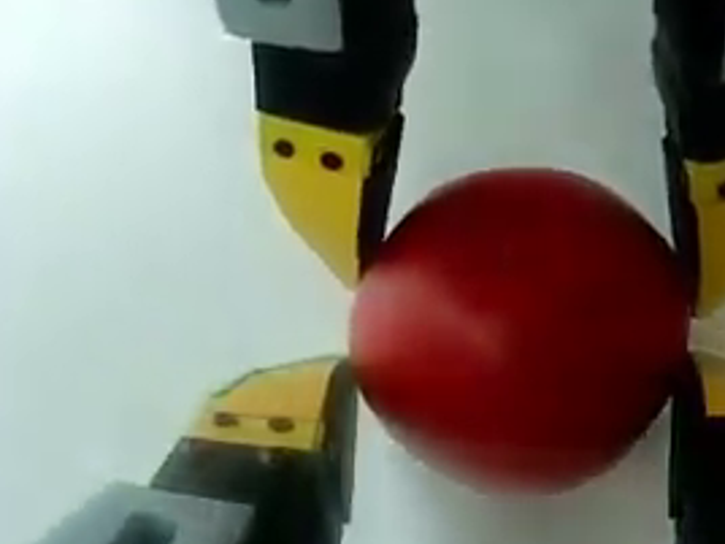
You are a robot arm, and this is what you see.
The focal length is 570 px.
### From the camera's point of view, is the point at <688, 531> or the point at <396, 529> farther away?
The point at <396, 529> is more distant.

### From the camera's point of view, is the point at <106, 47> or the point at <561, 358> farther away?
The point at <106, 47> is more distant.

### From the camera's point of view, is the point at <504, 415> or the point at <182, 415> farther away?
The point at <182, 415> is more distant.

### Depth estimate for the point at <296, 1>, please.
Around 82 mm.

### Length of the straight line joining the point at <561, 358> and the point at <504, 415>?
The distance is about 14 mm.

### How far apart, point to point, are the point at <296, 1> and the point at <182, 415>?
I'd say 132 mm.

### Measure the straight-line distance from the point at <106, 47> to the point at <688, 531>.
Somewhere around 289 mm.

